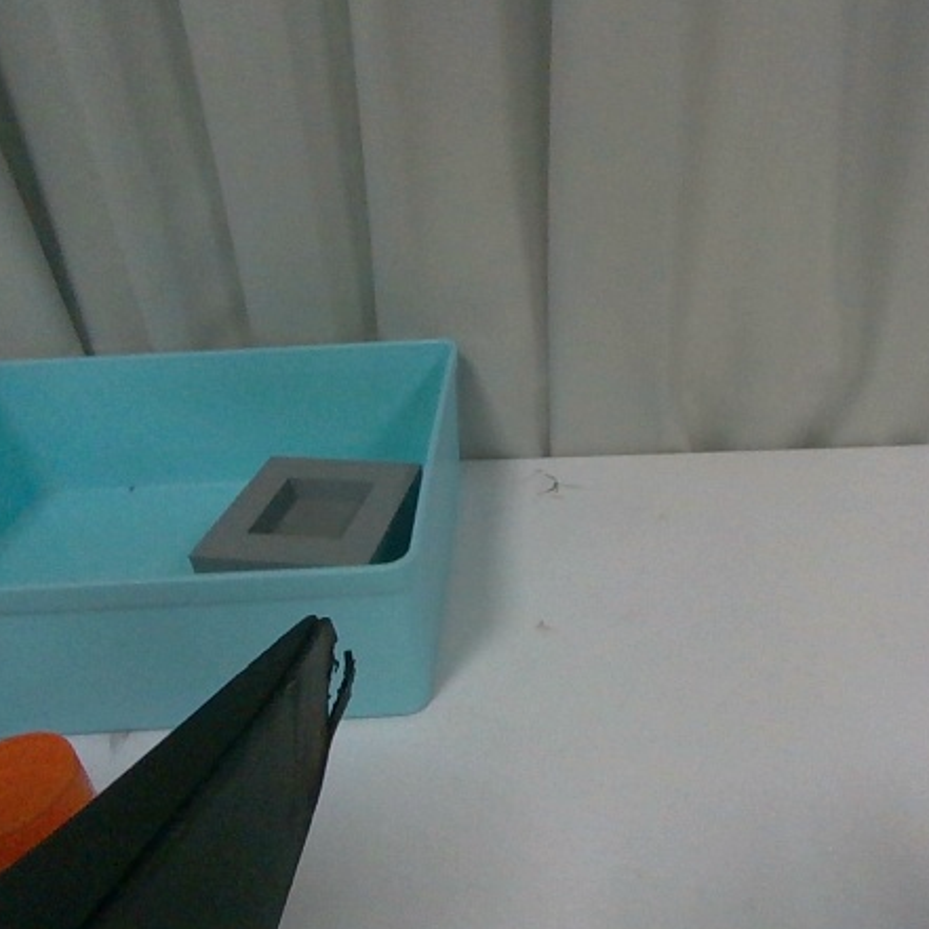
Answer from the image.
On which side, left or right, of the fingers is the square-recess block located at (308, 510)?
For the square-recess block located at (308, 510), it's left.

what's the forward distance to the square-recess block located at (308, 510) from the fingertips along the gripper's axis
0.294 metres from the fingertips.

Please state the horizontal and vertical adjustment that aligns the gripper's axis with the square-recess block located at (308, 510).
It's 0.152 metres to the left and 0.191 metres down in the gripper's frame.

